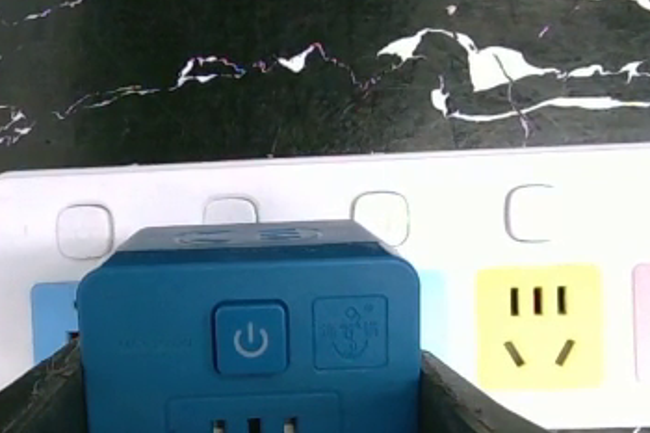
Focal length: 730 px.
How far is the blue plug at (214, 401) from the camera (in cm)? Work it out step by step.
Real span ≈ 5.7 cm
Opposite edges: (88, 406), (417, 394)
Apparent span = √((417 − 88)² + (406 − 394)²) = 329 px
Depth = focal length × real span ÷ apparent span = 730 × 5.7 ÷ 329 = 12.6 cm
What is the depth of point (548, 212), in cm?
19.7
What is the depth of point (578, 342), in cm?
19.7
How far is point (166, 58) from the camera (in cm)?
23.5
